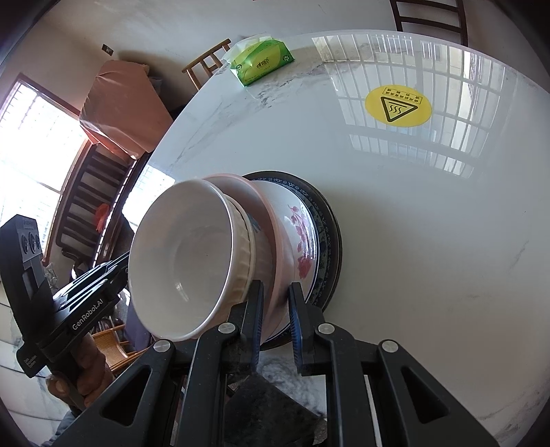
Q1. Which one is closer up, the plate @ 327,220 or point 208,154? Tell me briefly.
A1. The plate @ 327,220 is nearer.

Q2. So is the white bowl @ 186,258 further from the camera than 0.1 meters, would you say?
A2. Yes

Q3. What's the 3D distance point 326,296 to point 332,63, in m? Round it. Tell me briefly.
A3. My estimate is 0.41 meters.

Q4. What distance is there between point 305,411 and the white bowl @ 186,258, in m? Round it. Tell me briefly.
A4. Close to 0.20 meters.

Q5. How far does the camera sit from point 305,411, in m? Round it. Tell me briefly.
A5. It's 0.16 meters away.

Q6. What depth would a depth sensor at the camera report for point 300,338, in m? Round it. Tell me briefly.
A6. Its depth is about 0.07 meters.

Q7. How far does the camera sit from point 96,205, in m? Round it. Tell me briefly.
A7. The depth is 1.94 meters.

